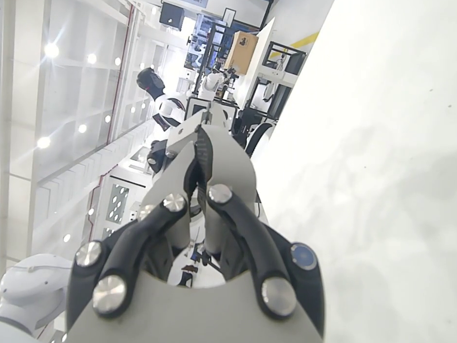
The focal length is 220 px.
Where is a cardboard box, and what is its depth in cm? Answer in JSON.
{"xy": [244, 43], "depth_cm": 160.8}
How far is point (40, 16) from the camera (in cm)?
315.3
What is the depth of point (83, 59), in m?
4.423
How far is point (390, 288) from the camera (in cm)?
18.4
